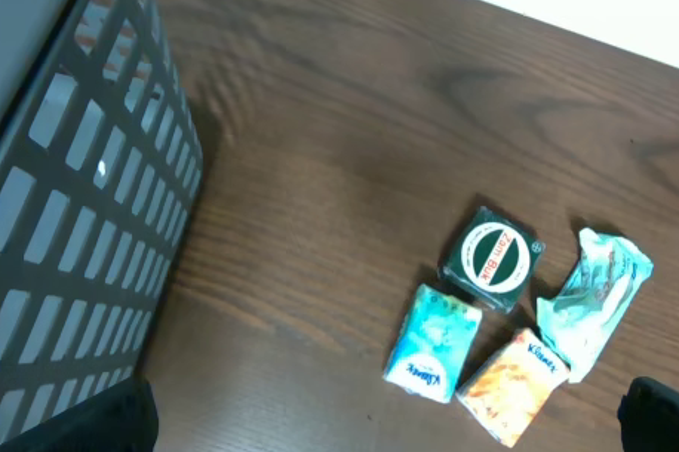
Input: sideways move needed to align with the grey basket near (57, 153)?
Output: 11.1 cm left
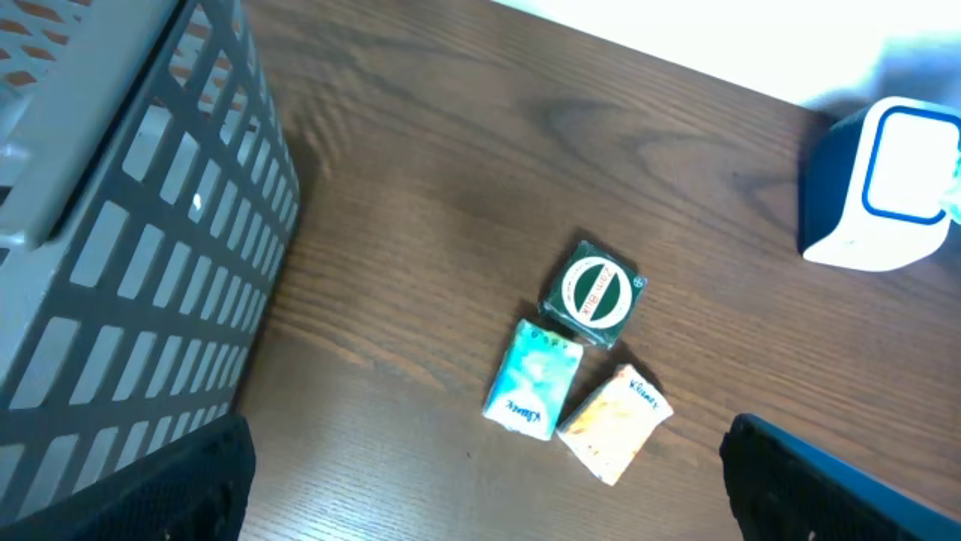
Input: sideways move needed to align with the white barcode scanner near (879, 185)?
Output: 30.4 cm right
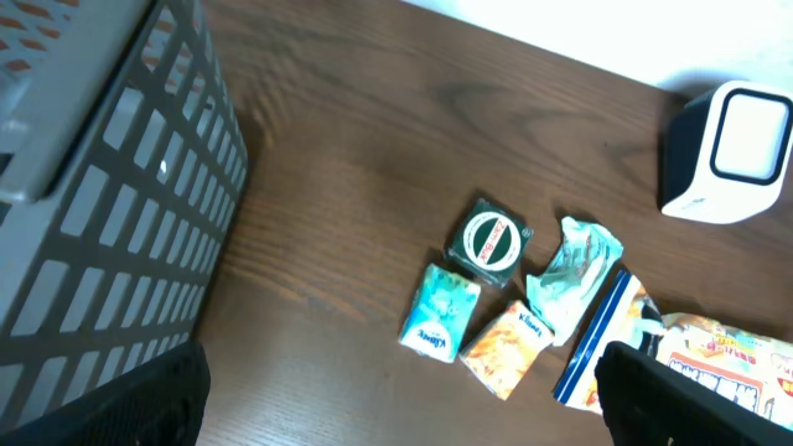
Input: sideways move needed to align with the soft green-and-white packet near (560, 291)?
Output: 14.5 cm right
